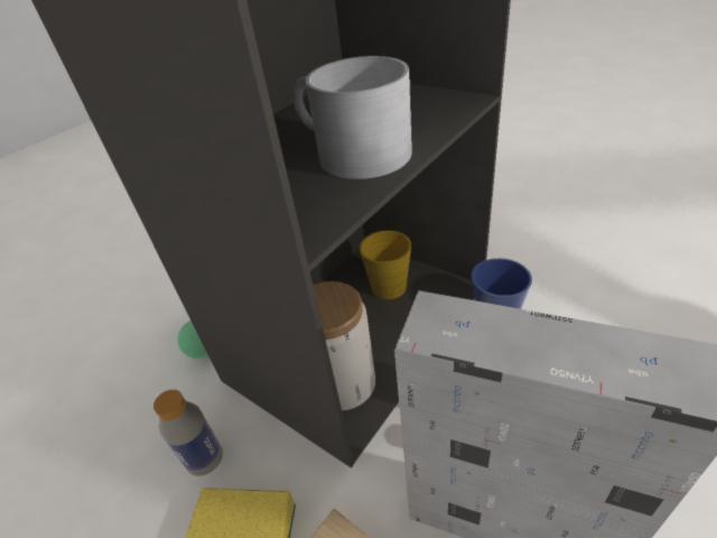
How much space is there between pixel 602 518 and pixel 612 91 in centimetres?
119.7

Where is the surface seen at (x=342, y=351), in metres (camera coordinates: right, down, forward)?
(-0.018, 0.090, 0.513)

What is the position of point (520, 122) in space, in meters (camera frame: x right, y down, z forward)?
(0.397, -0.359, 1.153)

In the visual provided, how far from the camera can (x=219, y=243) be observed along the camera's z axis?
1.313ft

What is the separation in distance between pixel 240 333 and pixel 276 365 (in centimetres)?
5.2

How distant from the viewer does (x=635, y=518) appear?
1.110ft

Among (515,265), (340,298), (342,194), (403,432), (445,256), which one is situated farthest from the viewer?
(445,256)

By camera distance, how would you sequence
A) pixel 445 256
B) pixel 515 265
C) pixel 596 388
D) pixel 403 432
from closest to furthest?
pixel 596 388 → pixel 403 432 → pixel 515 265 → pixel 445 256

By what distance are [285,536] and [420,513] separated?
0.14 metres

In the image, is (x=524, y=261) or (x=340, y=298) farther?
(x=524, y=261)

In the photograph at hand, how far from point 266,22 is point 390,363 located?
1.454ft

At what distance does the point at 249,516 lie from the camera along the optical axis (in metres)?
0.48

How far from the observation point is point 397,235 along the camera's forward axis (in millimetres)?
720

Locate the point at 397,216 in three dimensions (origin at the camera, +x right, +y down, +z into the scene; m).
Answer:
(0.063, -0.084, 0.760)

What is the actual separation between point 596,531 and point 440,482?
0.12 metres

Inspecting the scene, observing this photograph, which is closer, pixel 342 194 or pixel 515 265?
pixel 342 194

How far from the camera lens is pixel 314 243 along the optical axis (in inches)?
14.43

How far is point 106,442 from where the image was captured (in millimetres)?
600

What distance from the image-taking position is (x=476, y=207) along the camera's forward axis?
2.147 ft

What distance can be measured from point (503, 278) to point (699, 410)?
1.382ft

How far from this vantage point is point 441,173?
0.66m

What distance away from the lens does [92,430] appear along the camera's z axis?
615 millimetres

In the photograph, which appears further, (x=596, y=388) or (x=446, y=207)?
(x=446, y=207)
